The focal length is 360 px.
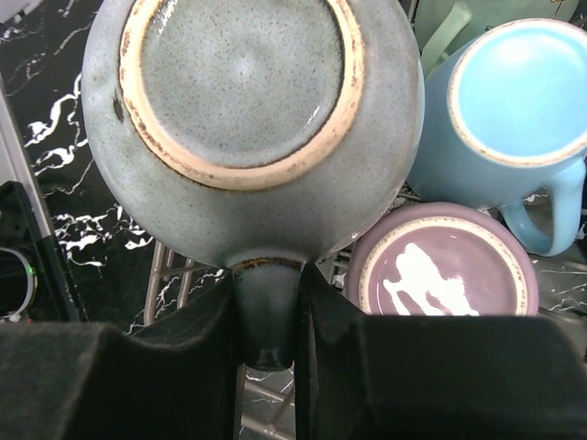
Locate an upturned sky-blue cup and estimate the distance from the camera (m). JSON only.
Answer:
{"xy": [504, 119], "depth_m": 0.136}

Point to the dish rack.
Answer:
(165, 275)

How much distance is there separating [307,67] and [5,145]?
0.428 m

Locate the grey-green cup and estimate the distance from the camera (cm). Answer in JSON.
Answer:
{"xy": [243, 119], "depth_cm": 7.8}

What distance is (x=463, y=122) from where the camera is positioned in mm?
140

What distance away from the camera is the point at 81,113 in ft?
1.129

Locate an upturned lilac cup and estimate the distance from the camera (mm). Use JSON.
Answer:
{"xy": [440, 266], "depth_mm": 158}

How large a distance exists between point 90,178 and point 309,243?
31.8cm

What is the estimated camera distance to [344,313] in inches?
3.36

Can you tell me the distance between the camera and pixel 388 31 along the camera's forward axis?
81 mm

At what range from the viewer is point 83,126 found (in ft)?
1.125

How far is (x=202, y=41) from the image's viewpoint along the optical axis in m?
0.076

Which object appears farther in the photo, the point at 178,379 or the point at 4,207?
the point at 4,207

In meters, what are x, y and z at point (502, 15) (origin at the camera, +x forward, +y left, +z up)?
(0.185, -0.108, 0.108)

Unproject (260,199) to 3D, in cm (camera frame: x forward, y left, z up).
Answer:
(8.3, 0.8, 0.6)

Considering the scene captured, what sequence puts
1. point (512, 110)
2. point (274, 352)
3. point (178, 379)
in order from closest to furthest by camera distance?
point (178, 379), point (274, 352), point (512, 110)

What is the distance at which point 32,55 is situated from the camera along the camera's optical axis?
365mm

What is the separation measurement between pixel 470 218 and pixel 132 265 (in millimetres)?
279

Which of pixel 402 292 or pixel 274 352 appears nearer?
pixel 274 352

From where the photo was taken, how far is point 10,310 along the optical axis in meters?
0.324
